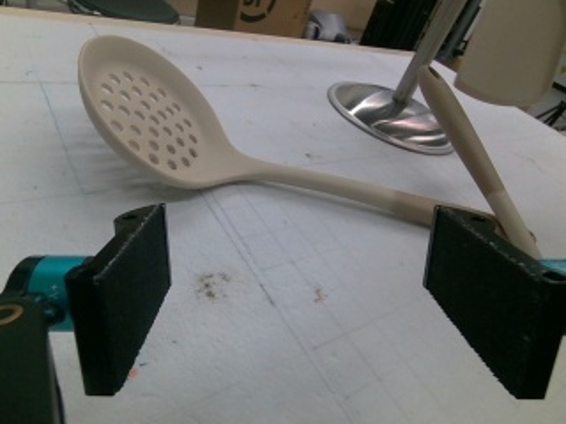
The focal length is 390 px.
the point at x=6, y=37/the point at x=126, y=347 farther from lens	the point at x=6, y=37
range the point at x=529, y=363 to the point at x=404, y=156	0.307 m
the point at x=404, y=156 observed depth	0.361 m
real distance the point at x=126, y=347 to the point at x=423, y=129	0.396 m
